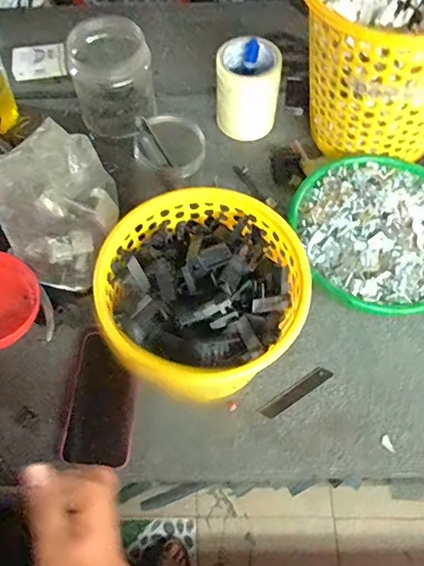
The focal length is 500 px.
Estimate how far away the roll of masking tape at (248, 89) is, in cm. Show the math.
Edge pixels: (248, 36), (248, 142)
Real size ≈ 16.2 cm
Size in the image = 142 - 36 = 106 px
Distance = focal length · real size / size in the image = 500 · 16.2 / 106 = 76.4 cm
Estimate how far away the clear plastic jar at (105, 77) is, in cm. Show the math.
Edge pixels: (112, 14), (112, 139)
Real size ≈ 19.0 cm
Size in the image = 139 - 14 = 125 px
Distance = focal length · real size / size in the image = 500 · 19.0 / 125 = 76.0 cm
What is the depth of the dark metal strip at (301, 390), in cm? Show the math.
Edge pixels: (264, 416), (328, 369)
Real size ≈ 9.8 cm
Size in the image = √((328 - 264)² + (416 - 369)²) = 79 px
Distance = focal length · real size / size in the image = 500 · 9.8 / 79 = 62.0 cm
